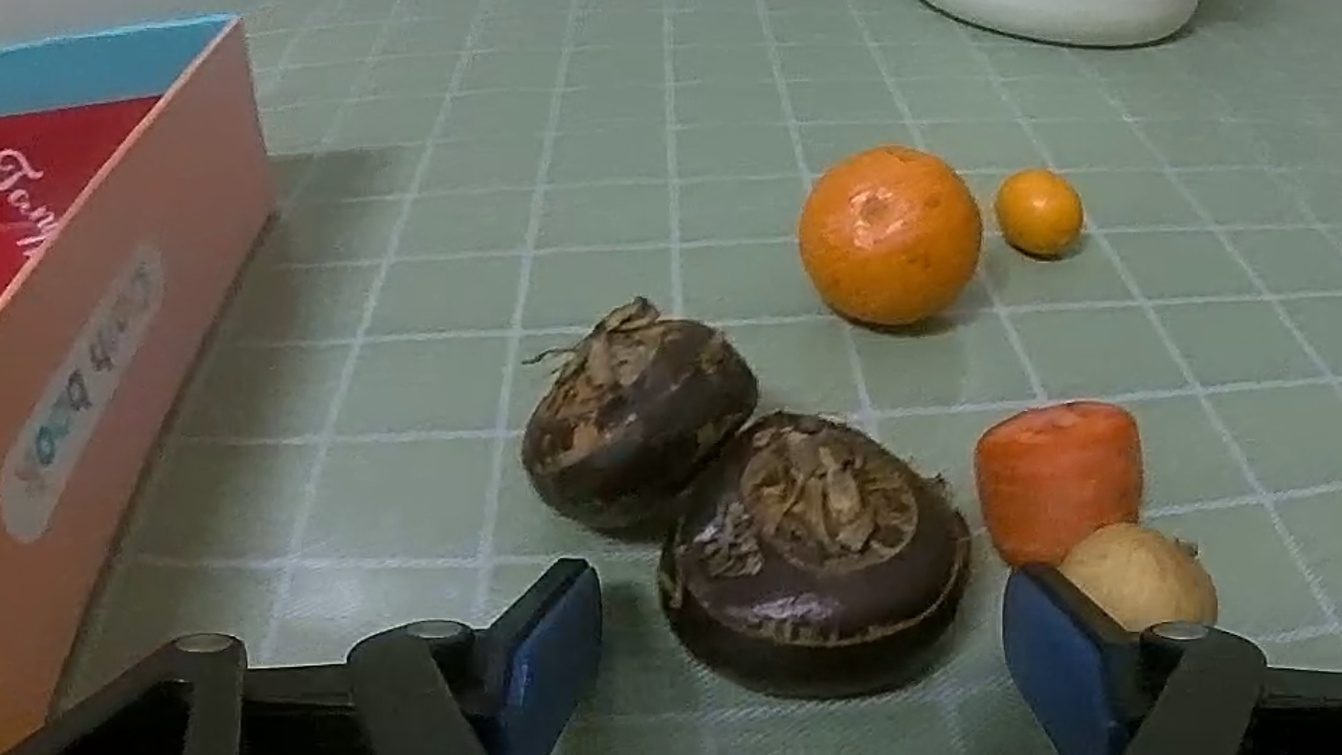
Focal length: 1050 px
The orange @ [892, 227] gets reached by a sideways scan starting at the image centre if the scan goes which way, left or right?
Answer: right
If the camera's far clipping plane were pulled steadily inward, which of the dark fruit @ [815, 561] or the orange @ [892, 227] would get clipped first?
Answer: the orange
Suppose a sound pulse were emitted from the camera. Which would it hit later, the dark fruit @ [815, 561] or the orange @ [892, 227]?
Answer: the orange
